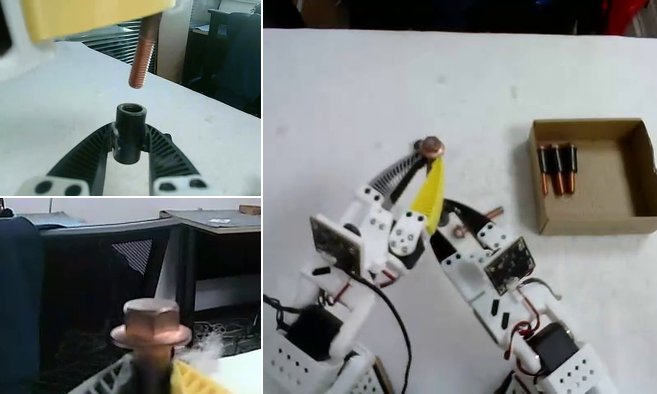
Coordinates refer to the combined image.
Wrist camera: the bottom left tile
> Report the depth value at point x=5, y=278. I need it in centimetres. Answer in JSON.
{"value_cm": 65.9}
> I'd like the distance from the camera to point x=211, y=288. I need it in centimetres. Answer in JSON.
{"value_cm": 243.3}
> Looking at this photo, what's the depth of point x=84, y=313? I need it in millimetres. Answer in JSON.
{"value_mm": 807}
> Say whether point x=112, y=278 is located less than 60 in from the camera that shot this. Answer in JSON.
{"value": true}
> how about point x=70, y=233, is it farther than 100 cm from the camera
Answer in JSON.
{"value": false}
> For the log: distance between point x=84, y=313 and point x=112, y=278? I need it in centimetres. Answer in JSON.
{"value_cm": 8.3}
